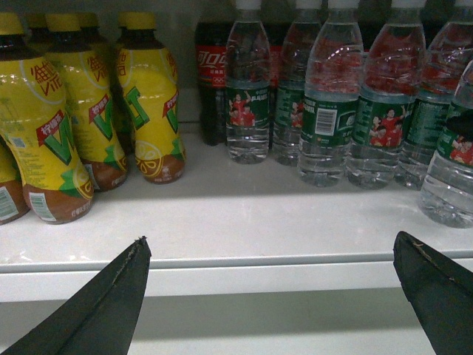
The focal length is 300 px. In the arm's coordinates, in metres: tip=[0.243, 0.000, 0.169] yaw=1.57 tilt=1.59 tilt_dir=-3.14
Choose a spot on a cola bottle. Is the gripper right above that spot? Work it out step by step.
Cola bottle: pixel (211, 74)
Spot straight below the gripper: below the image
Offset right in the image: about -0.055 m
Offset up in the image: about 0.383 m
Image right, in the arm's axes = (cos(yaw), sin(yaw)) = (cos(1.57), sin(1.57)) = (0.001, 1.000)
Image up, in the arm's axes = (-sin(yaw), cos(yaw)) = (-1.000, 0.001)
Move = offset right * image right + offset up * image up = -0.055 * (0.001, 1.000) + 0.383 * (-1.000, 0.001) = (-0.383, -0.055) m
New position = tip + move = (0.243, 0.000) + (-0.383, -0.055) = (-0.140, -0.055) m
Distance to move = sqrt((-0.383)^2 + (-0.055)^2) = 0.387 m
Lined up (within 0.02 m)? 0.387 >= 0.02, so no
